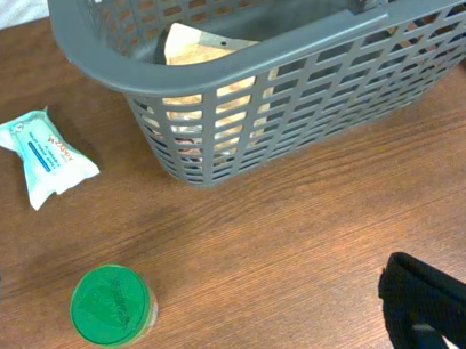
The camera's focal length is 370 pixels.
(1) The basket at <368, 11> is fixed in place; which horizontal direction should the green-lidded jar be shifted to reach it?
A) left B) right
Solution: B) right
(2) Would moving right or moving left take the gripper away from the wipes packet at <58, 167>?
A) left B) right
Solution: B) right
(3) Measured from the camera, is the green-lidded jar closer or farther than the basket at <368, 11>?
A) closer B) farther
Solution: B) farther
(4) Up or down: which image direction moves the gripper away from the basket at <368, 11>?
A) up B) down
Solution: B) down
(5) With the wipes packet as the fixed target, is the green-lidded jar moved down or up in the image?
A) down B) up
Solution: B) up
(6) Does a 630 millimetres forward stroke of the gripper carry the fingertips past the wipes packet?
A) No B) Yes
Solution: B) Yes
